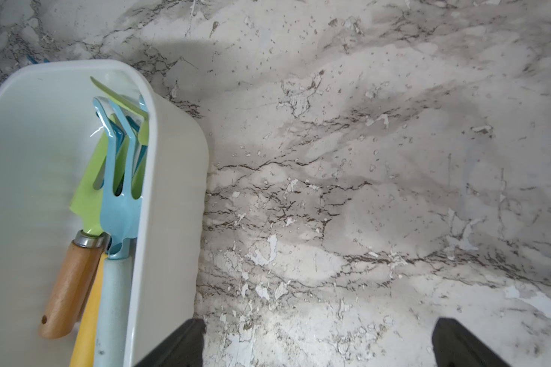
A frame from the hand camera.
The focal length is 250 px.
Right now, the storage box at column 169, row 202 is 4.6 inches from the gripper tips.
The side of the gripper that the light-blue rake at column 120, row 213 is on is the left.
